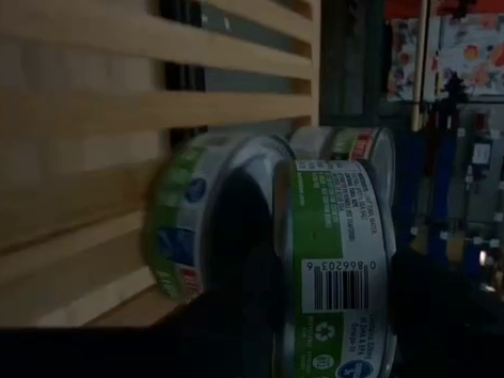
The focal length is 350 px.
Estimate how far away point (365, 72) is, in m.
2.659
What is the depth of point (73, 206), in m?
0.111
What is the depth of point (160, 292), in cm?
15.0
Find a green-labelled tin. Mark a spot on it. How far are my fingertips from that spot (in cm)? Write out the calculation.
Where the fingertips would meet: at (329, 253), depth ≈ 10.9 cm
Green-labelled tin: at (334, 241), depth ≈ 9.0 cm
Forward = object depth - fingertip depth = 9.0 - 10.9 = -1.9 cm
Right of the fingertips ≈ -0.1 cm
Down from the fingertips ≈ -0.6 cm
Distance = √(forward² + right² + down²) = √((-1.9)² + (-0.1)² + (-0.6)²) = 2.0 cm
